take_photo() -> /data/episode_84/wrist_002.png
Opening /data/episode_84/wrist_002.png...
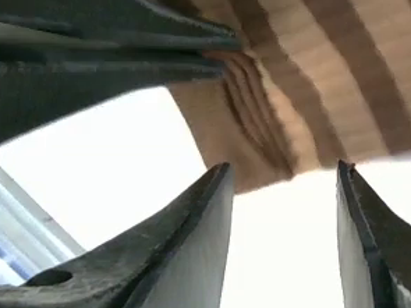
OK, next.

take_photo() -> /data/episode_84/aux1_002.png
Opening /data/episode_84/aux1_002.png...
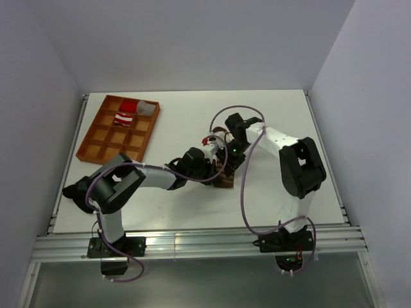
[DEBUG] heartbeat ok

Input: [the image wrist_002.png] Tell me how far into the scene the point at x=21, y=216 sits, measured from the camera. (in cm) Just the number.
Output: 33.4
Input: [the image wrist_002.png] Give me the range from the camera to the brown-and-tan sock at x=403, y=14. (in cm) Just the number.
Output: 14.1
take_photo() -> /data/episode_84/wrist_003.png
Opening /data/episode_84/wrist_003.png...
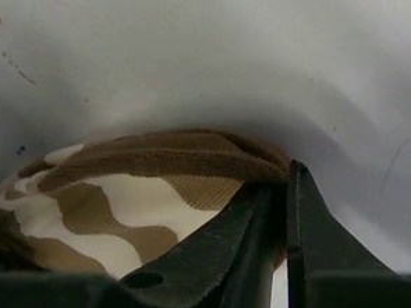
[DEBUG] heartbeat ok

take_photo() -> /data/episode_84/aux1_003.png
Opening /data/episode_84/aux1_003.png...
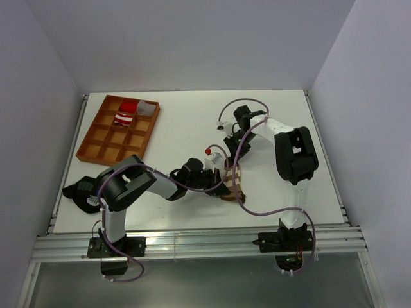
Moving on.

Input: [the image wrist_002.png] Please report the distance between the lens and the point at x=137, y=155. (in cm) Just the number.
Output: 24.5
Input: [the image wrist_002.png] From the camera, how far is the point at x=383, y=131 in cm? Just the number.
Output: 16.8
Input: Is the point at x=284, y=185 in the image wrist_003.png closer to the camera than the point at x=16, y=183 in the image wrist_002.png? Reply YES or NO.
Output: YES
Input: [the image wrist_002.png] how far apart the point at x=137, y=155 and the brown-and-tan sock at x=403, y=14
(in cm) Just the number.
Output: 13.7
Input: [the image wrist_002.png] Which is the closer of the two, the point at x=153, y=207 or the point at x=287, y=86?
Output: point at x=287, y=86
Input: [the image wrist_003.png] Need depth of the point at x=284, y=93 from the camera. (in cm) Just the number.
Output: 14.0
